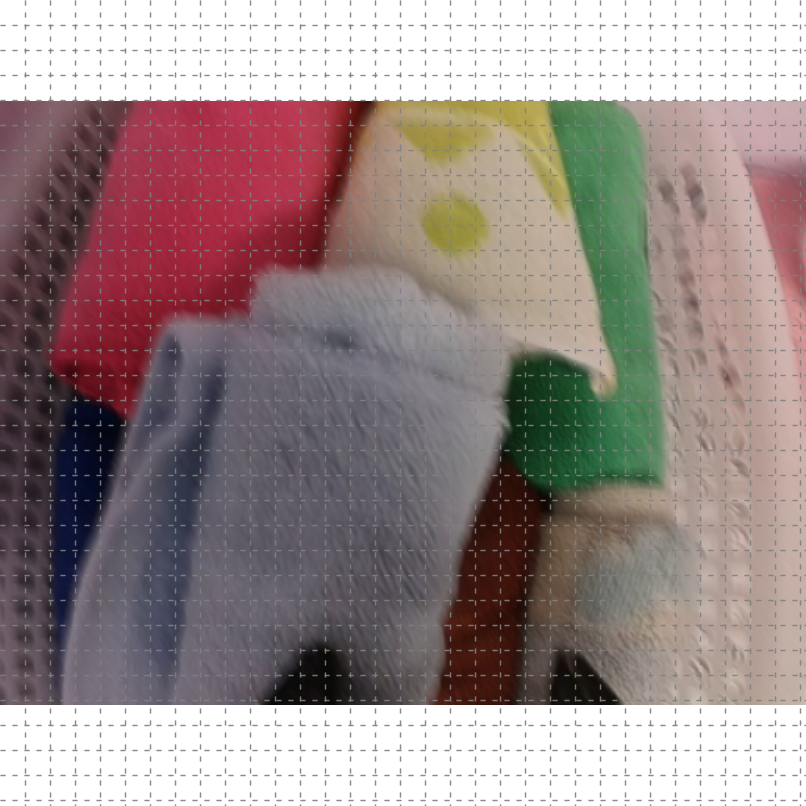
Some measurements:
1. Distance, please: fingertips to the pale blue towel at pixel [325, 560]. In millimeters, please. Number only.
36
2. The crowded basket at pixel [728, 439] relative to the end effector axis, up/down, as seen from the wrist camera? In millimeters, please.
up: 21
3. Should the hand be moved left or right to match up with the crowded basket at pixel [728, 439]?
right
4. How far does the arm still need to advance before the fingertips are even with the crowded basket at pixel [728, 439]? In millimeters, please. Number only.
62
